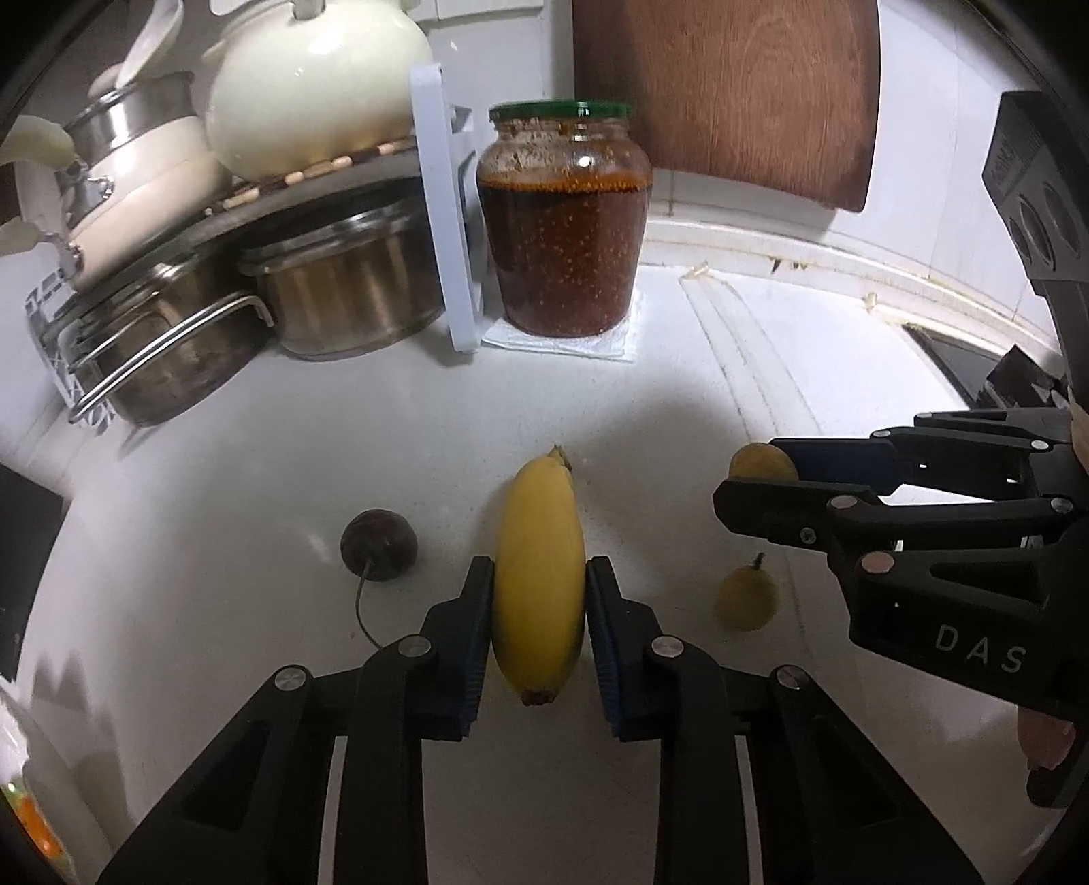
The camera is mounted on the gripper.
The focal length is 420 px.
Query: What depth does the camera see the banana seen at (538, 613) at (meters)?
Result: It's about 0.098 meters away.
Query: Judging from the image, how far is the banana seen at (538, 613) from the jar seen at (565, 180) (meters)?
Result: Best guess: 0.192 meters.
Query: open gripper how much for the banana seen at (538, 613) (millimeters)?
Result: My estimate is 24 millimeters.
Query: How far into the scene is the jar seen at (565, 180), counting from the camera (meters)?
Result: Around 0.173 meters.
